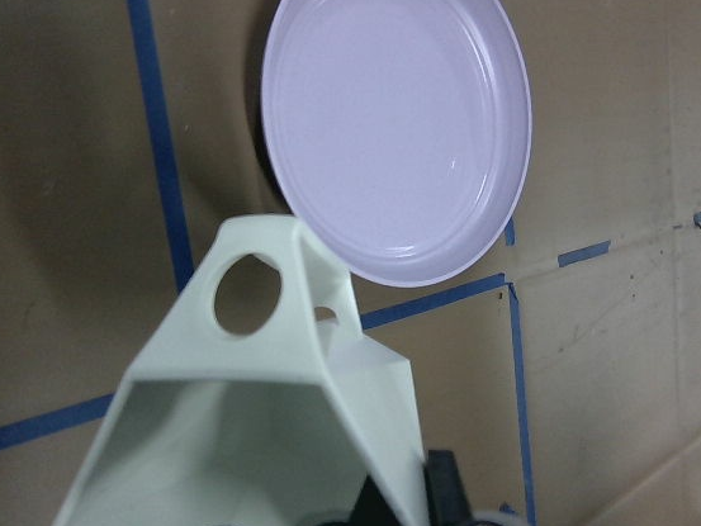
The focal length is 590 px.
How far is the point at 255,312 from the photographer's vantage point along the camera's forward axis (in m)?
0.316

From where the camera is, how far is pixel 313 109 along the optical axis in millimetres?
318

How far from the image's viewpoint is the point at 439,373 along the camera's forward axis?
391 millimetres

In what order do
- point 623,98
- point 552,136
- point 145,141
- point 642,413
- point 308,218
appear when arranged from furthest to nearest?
point 642,413 → point 623,98 → point 552,136 → point 308,218 → point 145,141

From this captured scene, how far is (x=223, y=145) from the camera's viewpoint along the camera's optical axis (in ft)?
0.978

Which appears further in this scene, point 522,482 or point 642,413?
point 642,413

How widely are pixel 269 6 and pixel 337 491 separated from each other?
237mm

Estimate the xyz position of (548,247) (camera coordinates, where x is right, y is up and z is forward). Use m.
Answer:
(0.150, 0.012, 0.440)

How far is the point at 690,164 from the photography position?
0.540 m

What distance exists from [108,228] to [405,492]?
0.654 ft

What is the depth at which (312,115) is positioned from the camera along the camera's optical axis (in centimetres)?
31.7

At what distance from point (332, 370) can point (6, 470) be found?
19.5cm

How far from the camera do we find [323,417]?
0.237 m

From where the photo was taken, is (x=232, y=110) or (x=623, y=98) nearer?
(x=232, y=110)

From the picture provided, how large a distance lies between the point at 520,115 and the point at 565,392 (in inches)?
8.91

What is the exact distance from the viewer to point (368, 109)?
33.8cm

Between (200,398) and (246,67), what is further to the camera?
(246,67)

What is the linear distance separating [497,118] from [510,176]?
0.039m

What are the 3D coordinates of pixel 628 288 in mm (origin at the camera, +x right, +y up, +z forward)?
(241, -22, 501)

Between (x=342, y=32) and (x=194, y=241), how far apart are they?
0.141 metres

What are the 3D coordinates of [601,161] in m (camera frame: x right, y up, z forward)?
(0.202, 0.082, 0.466)

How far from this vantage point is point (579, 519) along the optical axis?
1.610 feet

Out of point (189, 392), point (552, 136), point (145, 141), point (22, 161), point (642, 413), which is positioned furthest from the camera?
point (642, 413)
